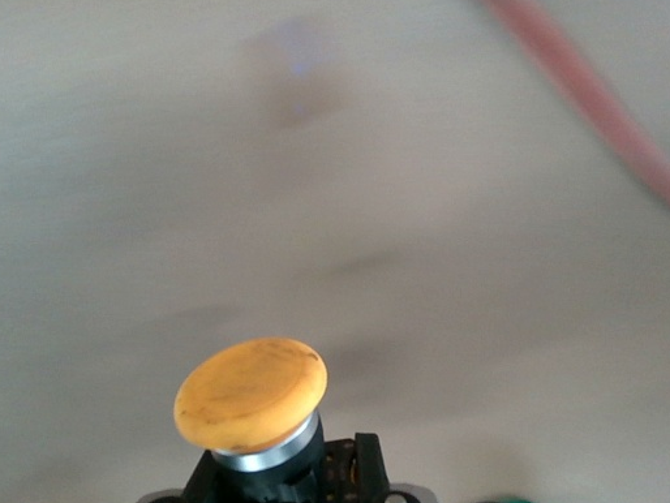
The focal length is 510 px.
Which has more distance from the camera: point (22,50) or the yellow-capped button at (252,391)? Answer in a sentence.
Point (22,50) lies farther out.

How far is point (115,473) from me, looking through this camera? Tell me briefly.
Maybe 21.2 cm.

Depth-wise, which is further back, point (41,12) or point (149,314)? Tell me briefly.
Farther: point (149,314)

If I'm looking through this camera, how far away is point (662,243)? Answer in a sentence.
It's roughly 18.5 cm from the lens.

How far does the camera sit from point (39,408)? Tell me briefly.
Roughly 19.9 cm from the viewpoint.

